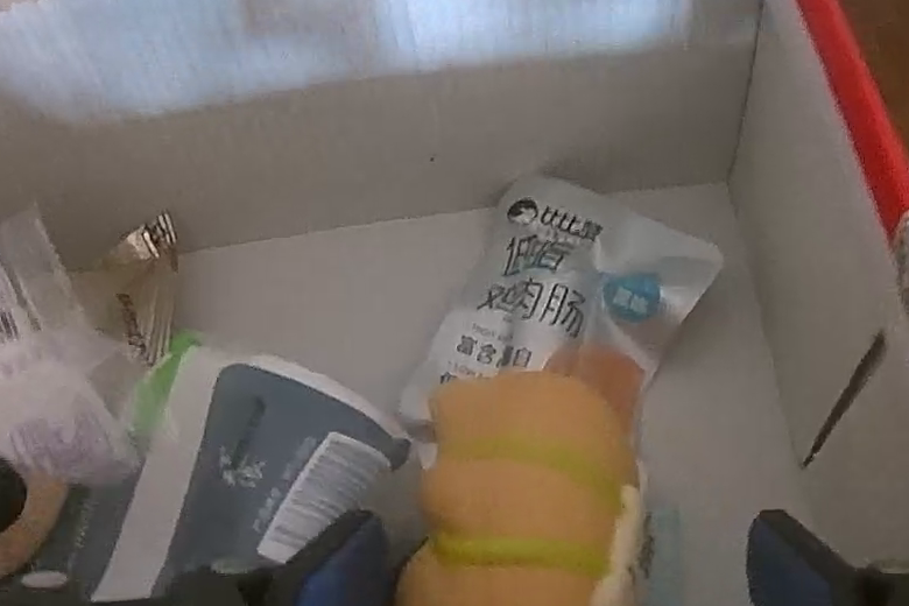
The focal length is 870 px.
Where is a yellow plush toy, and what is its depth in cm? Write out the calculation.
Position in the image: (514, 599)
Opposite edges: (422, 546), (639, 558)
Size in pixels = √((639 - 422)² + (558 - 546)²) = 217 px
Actual size ≈ 4.0 cm
Depth = focal length · actual size / size in pixels = 870 · 4.0 / 217 = 16.0 cm
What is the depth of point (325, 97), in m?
0.221
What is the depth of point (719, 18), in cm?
21.3
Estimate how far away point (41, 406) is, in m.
0.151
